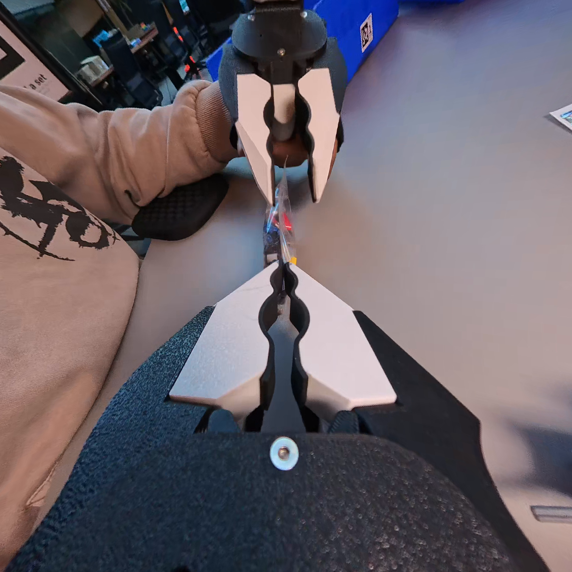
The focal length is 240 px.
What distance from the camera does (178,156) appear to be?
1.038 ft

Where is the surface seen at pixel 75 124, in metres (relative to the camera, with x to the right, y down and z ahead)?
(-0.277, -0.211, 0.315)

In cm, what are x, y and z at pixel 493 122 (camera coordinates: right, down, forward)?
(18.1, -14.3, 21.0)

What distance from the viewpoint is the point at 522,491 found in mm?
100

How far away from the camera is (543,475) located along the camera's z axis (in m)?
0.10

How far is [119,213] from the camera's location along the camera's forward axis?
38.6 centimetres

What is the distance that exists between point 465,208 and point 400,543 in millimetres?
206

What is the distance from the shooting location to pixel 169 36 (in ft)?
11.05

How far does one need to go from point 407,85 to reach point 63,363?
1.575 feet

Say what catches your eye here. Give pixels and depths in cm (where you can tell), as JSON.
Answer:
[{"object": "bag", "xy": [278, 222], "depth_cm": 16.6}, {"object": "blue bin", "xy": [340, 37]}]

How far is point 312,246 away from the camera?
22.3 cm

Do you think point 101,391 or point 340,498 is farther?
point 101,391

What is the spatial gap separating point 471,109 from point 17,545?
55.7 cm

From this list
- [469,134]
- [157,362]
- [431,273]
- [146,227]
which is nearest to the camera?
[157,362]

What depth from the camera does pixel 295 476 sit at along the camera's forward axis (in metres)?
0.05

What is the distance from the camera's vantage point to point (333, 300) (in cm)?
10.0

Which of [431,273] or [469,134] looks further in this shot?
[469,134]

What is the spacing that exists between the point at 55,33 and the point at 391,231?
22.603 ft
